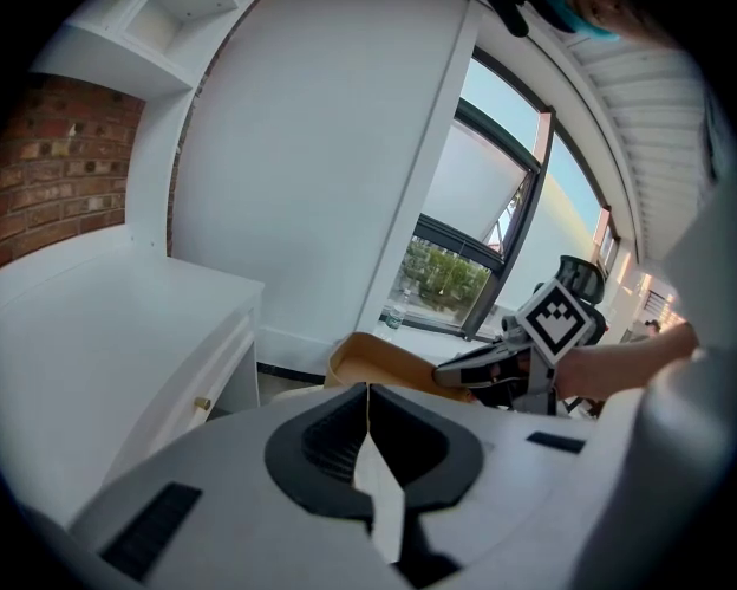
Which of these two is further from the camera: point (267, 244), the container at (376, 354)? point (267, 244)
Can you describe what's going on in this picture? A wrist or hand-held camera looks out over a black gripper in a bright room with white furniture, a patch of brick wall and large windows. Beyond the gripper there is a tan tray-like container, and a person's arm reaches in from the right beside another device carrying a black-and-white square marker.
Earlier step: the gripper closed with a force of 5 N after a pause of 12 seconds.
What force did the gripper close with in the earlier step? The gripper closed with a force of 5 N.
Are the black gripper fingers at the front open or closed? Closed or nearly closed
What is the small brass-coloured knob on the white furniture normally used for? Pulling a drawer open
